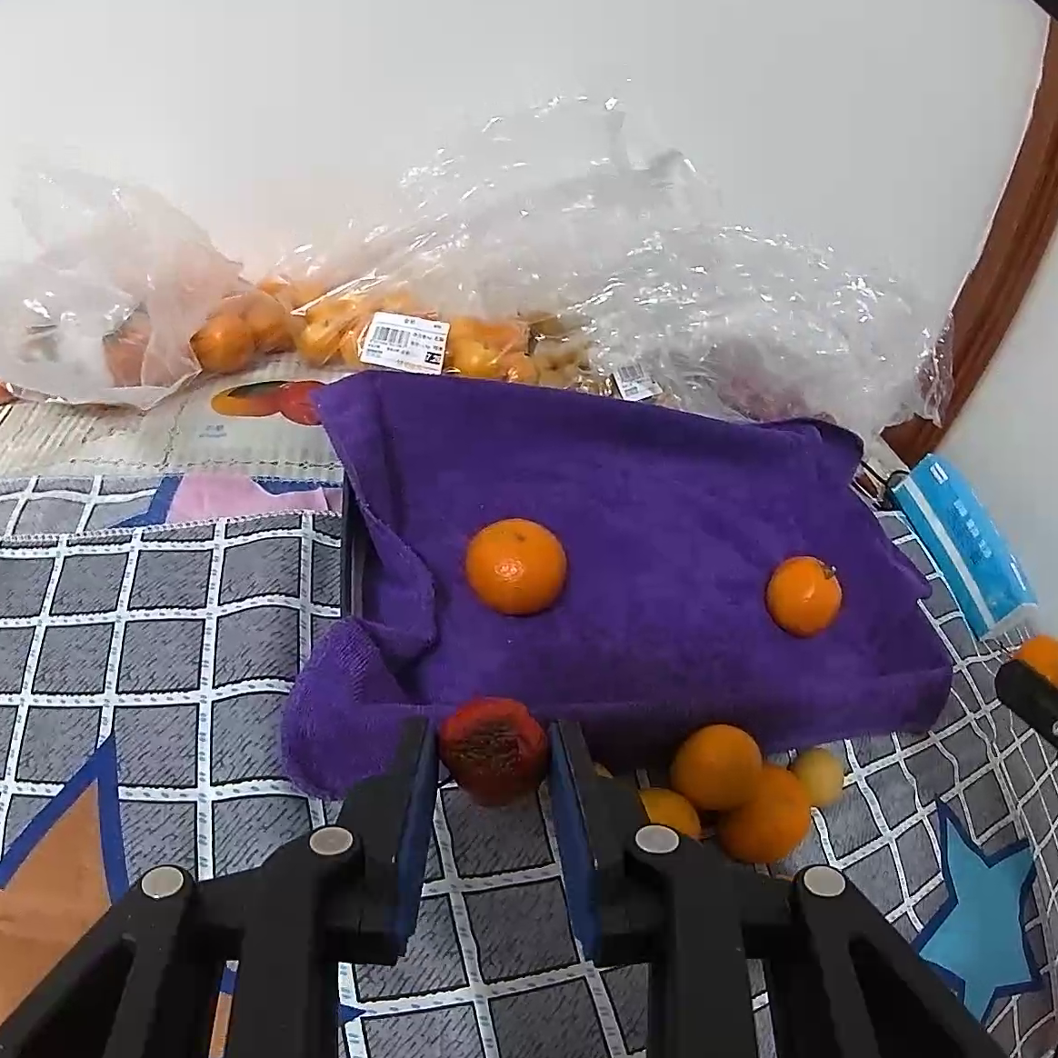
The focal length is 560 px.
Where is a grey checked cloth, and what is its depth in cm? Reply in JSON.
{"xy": [46, 653], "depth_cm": 17.8}
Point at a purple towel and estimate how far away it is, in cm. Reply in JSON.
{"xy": [619, 525], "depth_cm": 29.4}
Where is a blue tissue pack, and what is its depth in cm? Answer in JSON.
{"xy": [964, 543], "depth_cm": 32.7}
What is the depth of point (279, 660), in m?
0.199
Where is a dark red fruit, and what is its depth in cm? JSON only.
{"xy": [494, 750], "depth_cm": 11.2}
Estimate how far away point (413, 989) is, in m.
0.140
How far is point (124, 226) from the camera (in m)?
0.170
